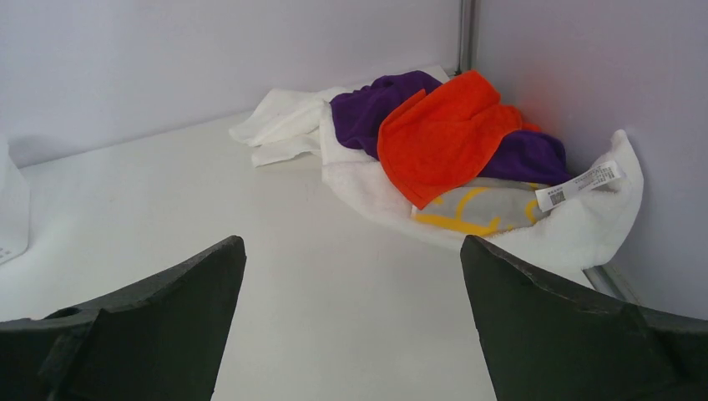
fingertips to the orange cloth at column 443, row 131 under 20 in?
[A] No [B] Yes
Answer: B
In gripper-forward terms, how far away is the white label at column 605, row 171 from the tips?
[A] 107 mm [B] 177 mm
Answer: B
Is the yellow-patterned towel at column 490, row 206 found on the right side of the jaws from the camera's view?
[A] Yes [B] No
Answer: A
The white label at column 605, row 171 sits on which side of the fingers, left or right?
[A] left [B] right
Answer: B
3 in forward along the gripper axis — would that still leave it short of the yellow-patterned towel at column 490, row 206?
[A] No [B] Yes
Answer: B
